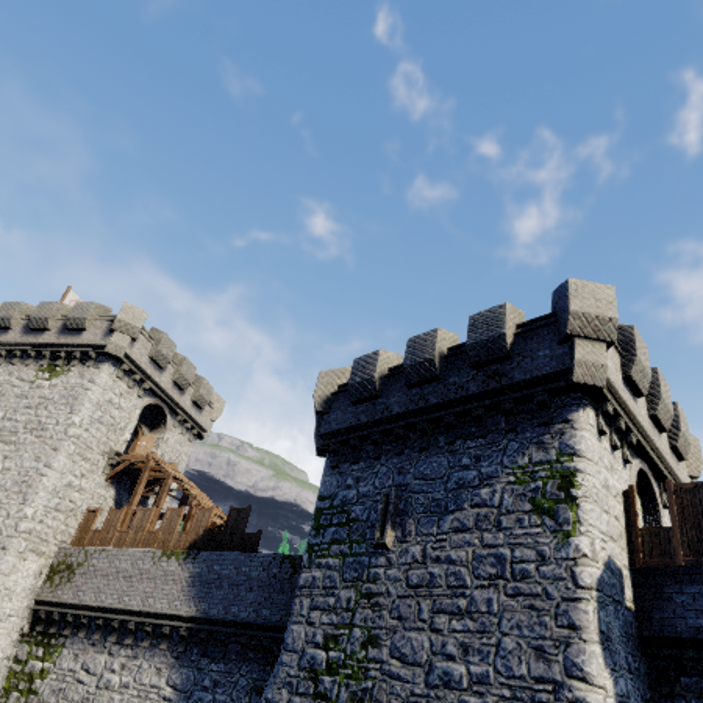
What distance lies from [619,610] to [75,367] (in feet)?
95.8

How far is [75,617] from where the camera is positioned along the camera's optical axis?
75.3 ft

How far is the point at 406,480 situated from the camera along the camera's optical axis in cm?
1510

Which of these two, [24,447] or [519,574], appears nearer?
[519,574]

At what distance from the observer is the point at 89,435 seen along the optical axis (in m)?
27.9

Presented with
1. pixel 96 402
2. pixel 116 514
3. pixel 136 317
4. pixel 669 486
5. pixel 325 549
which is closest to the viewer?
pixel 669 486

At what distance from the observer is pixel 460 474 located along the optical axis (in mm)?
13800

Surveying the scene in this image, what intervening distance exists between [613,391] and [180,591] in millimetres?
18317

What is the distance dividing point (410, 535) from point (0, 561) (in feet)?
66.3

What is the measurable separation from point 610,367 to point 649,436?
10.9ft

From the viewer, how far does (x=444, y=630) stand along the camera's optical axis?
37.7ft

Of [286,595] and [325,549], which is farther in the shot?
[286,595]

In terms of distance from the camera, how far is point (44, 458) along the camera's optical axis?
26.3 m

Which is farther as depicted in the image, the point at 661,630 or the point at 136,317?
the point at 136,317

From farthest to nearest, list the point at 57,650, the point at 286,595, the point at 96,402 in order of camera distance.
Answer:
the point at 96,402
the point at 57,650
the point at 286,595

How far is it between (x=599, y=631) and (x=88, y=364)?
28.4m

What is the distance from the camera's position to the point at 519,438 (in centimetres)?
1306

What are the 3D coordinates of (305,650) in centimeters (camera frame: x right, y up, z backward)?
(-133, -898, -1421)

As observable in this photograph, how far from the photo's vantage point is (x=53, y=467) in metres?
26.0

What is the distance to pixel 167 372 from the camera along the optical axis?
33.4 m

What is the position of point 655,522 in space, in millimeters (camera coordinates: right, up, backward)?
(10058, -5689, -14979)

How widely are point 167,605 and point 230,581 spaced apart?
309 centimetres

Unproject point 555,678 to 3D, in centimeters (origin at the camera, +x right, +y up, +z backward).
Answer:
(421, -677, -922)
